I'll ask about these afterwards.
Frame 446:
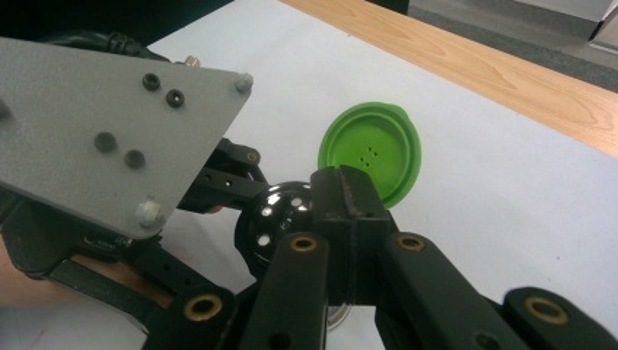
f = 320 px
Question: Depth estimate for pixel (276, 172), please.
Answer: 26.1 cm

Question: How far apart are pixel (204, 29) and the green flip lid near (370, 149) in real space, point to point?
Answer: 37.5 cm

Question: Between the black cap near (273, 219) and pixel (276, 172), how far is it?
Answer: 14.7 cm

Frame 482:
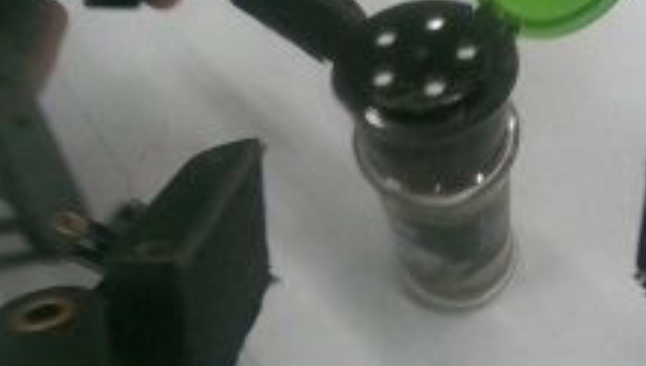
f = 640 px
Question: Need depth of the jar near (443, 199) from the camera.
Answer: 15.1 cm

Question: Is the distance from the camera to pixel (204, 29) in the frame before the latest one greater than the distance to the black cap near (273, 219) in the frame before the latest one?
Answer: yes

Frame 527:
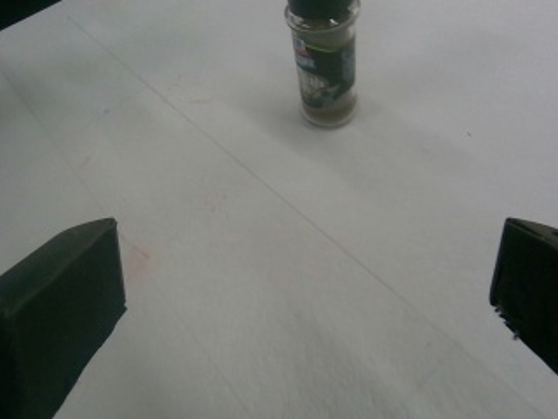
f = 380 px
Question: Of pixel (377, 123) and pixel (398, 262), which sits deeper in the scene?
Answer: pixel (377, 123)

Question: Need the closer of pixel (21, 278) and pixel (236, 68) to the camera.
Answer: pixel (21, 278)

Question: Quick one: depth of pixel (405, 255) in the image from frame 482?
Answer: 19.7 cm

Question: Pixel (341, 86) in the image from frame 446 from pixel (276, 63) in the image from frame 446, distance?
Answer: 8.5 cm

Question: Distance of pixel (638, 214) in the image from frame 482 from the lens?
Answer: 21.4 cm

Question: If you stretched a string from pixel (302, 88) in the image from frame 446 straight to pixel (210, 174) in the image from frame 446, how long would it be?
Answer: 20.5 cm

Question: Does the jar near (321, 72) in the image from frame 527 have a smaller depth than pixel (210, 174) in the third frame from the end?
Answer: no

